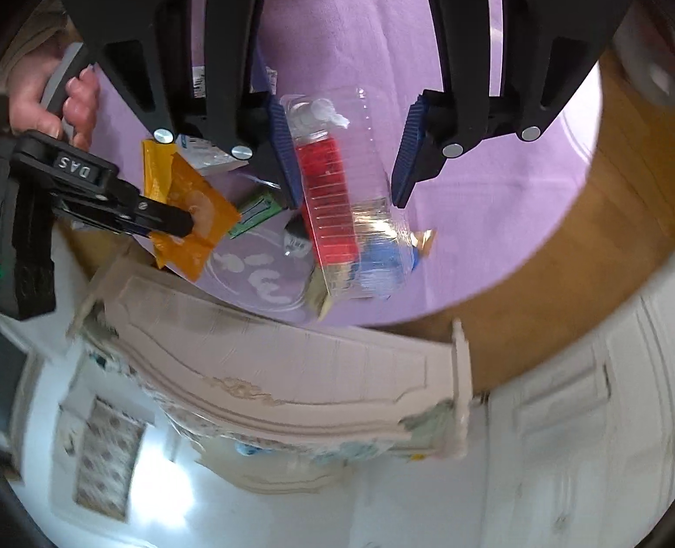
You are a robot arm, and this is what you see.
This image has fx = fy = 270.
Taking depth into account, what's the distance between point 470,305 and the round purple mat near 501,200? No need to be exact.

115cm

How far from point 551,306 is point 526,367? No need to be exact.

92cm

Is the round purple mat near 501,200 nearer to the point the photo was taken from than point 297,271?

yes

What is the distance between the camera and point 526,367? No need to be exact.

171cm

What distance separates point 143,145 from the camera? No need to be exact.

21cm

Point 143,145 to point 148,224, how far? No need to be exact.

16cm

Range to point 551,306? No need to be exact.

112cm

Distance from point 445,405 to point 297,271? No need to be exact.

104cm

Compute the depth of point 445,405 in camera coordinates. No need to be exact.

102cm

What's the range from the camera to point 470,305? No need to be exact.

121cm

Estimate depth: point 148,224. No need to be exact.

13cm

